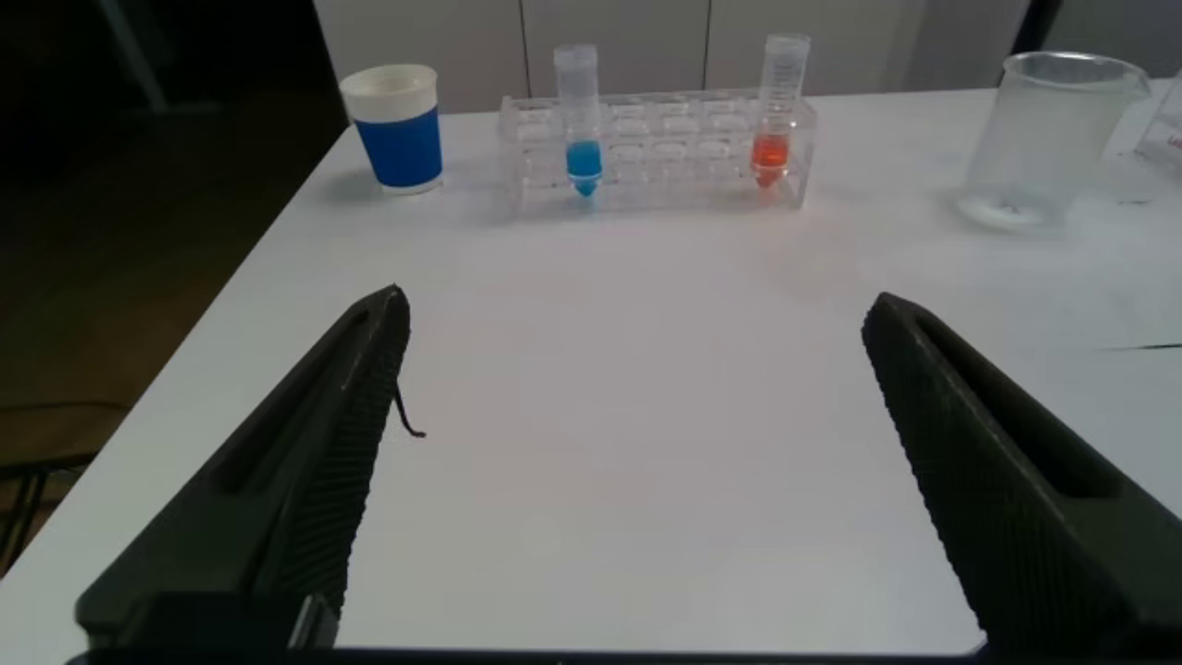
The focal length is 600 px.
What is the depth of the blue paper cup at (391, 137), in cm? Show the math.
Actual size ≈ 10.8 cm
Opposite edges: (387, 65), (394, 192)
Apparent size = √((394 - 387)² + (192 - 65)²) = 127 px
Depth = focal length · actual size / apparent size = 600 · 10.8 / 127 = 51.0 cm
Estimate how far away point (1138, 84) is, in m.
0.385
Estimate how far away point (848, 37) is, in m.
1.092
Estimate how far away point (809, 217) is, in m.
0.467
